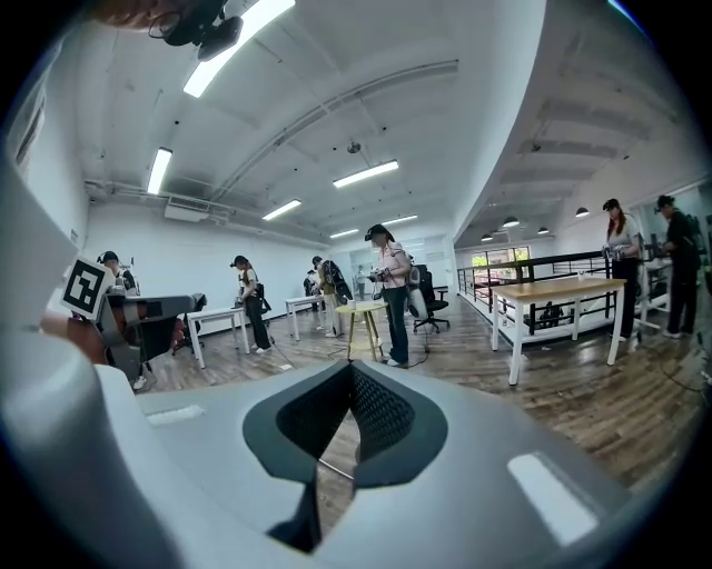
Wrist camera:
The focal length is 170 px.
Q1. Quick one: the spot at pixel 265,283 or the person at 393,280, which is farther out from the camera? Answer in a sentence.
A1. That would be the spot at pixel 265,283.

